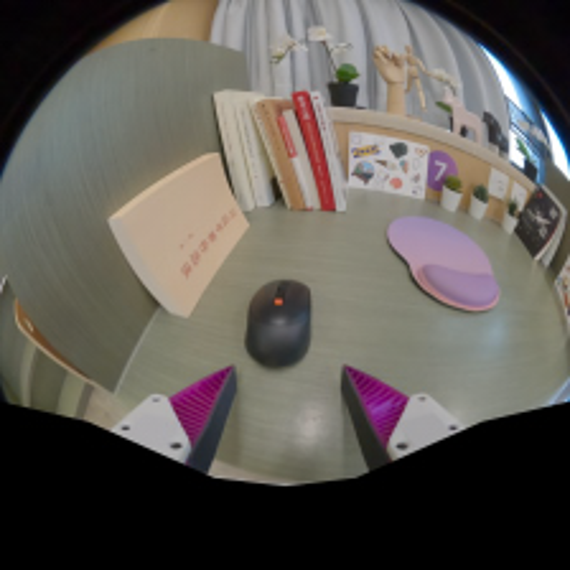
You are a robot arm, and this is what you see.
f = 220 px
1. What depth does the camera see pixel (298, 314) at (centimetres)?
21.1 centimetres
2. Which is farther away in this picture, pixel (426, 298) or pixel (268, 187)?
pixel (268, 187)
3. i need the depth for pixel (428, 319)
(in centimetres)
23.1 centimetres
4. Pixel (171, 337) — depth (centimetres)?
24.3 centimetres
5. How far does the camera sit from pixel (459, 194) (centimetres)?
38.9 centimetres
